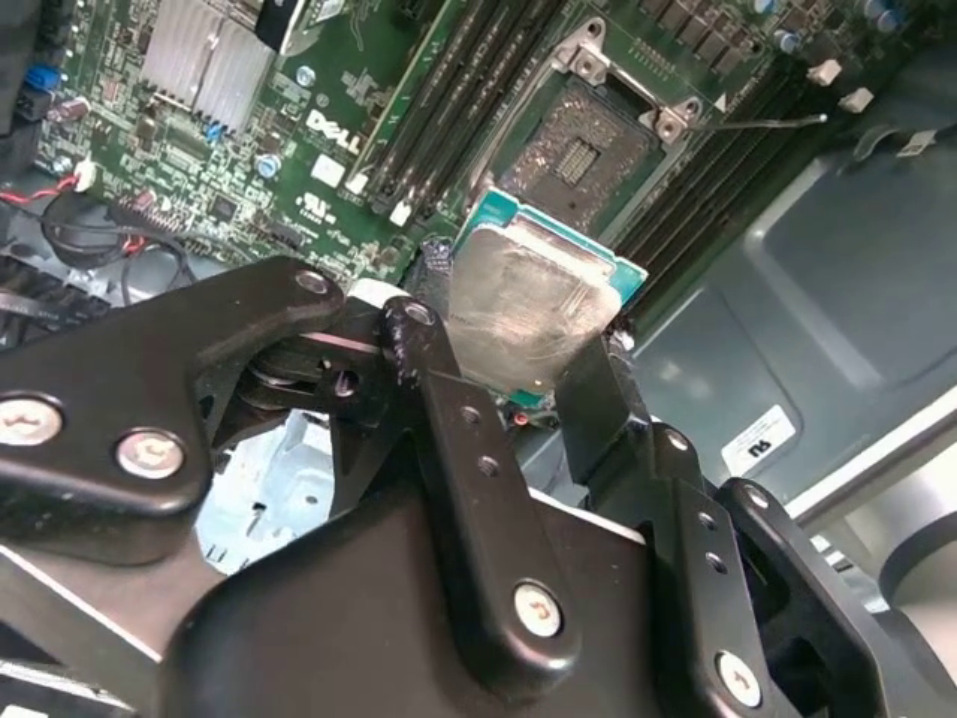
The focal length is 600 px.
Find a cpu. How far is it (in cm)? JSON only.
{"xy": [533, 298], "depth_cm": 14.4}
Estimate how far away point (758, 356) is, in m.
0.248
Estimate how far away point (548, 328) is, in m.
0.149
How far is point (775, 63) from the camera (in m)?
0.249
